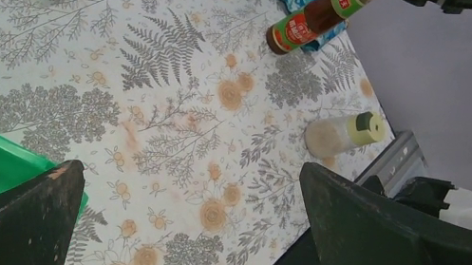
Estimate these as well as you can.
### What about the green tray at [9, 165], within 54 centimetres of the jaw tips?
yep

